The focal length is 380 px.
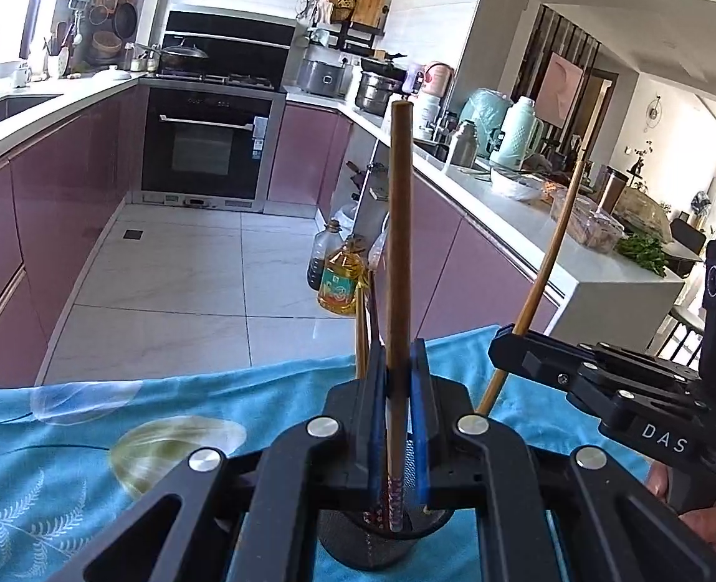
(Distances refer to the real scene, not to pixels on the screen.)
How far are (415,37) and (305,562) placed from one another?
2.415 m

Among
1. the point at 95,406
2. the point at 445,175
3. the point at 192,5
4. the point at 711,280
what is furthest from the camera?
the point at 192,5

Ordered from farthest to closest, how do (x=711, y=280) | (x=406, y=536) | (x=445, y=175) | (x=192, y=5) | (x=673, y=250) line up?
(x=192, y=5) → (x=673, y=250) → (x=445, y=175) → (x=406, y=536) → (x=711, y=280)

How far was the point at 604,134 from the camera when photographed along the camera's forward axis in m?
3.641

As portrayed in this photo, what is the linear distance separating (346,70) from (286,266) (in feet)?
4.441

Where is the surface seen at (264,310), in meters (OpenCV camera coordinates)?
(-0.408, 0.089, 1.644)

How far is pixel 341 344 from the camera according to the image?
1.603 m

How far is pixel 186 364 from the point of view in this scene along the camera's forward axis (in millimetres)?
1282

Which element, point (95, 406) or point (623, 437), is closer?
point (623, 437)

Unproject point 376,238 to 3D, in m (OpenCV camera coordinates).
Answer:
(0.083, -0.241, 1.768)

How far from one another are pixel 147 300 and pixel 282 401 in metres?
1.370

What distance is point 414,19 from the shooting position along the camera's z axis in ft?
6.202

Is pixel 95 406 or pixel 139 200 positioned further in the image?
pixel 139 200

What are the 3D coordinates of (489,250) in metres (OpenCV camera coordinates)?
(0.321, -0.096, 0.898)

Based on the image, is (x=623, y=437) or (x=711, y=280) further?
(x=711, y=280)

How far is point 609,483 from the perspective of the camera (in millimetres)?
57

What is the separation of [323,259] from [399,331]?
66.56 inches

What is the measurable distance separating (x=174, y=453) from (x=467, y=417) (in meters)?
0.311

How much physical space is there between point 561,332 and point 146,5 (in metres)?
2.846

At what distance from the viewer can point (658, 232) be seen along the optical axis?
5.706 ft

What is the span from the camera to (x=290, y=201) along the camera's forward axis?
2399 mm

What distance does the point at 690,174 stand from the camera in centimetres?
345.9

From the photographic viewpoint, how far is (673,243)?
1775mm
